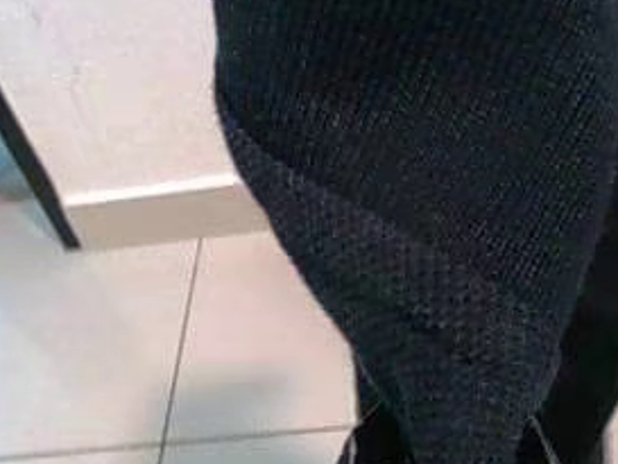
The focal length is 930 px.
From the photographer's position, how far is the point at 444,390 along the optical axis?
77 millimetres

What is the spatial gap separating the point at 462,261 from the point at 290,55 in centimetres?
2.8

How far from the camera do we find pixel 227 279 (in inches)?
43.96

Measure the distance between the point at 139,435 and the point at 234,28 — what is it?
0.925 meters

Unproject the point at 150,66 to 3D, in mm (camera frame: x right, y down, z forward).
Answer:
(-176, -182, 1023)

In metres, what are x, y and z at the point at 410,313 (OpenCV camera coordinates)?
(0.009, 0.007, 0.081)

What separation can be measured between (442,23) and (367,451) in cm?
4.1

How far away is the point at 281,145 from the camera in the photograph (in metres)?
0.096

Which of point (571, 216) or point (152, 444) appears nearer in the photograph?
point (571, 216)

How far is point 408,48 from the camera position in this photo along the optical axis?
0.289 feet

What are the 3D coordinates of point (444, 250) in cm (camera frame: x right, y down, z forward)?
(1.2, 0.2, 8.4)

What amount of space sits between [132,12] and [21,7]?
11.6 cm

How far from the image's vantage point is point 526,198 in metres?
0.086

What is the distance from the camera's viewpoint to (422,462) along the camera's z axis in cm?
7.5

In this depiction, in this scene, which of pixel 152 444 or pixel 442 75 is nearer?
pixel 442 75

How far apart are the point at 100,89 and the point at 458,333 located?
101.3cm

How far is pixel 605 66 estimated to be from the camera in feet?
0.292

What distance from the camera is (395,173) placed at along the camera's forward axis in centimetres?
8.8

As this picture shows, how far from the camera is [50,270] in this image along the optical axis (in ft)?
3.925

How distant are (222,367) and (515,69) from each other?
954 millimetres
